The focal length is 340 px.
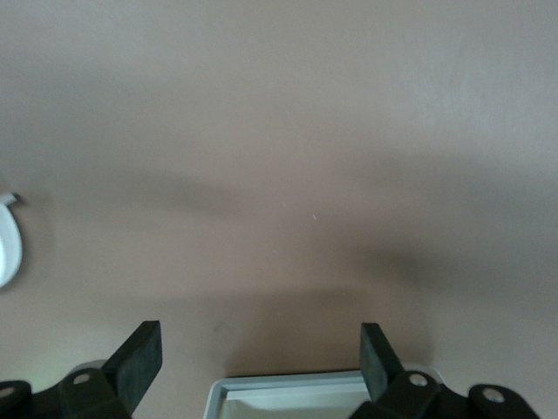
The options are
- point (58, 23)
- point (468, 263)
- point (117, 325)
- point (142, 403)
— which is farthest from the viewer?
point (142, 403)

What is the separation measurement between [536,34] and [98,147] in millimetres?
423

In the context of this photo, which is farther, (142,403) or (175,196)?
(142,403)

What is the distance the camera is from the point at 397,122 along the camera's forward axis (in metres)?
0.324

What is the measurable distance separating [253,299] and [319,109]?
0.739 feet

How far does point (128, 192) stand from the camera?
35.7 centimetres

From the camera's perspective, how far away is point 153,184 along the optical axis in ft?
1.157

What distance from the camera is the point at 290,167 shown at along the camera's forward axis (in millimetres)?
342

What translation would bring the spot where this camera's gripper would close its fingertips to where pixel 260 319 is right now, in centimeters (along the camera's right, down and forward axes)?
(-1.6, 6.5, 24.2)

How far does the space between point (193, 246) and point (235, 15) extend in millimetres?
233

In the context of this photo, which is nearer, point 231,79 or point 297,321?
point 231,79

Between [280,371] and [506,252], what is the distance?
0.303 metres

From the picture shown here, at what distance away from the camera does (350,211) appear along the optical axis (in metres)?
0.357

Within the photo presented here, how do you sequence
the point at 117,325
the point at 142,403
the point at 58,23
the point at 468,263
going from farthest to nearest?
the point at 142,403 > the point at 117,325 > the point at 468,263 > the point at 58,23

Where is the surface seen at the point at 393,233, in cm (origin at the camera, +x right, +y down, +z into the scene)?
(12.0, 2.2, 36.4)

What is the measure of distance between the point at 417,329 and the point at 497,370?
124mm

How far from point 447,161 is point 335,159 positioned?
0.369 ft

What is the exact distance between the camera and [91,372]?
10.7cm

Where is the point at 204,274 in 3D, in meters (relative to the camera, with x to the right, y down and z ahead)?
(-0.089, 0.070, 0.388)

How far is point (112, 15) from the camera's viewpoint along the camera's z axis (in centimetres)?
30.0

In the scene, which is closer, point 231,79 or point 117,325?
point 231,79

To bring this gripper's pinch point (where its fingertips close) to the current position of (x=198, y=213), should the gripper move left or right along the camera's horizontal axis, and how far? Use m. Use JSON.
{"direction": "left", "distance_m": 0.079}

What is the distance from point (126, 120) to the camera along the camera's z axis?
1.086 ft

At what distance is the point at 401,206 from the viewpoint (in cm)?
35.3

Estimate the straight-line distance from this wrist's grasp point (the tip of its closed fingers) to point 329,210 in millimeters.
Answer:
212

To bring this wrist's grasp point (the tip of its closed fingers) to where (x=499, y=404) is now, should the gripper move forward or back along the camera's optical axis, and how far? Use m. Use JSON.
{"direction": "back", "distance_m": 0.073}

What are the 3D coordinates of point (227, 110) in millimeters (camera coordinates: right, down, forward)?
(-53, -99, 325)
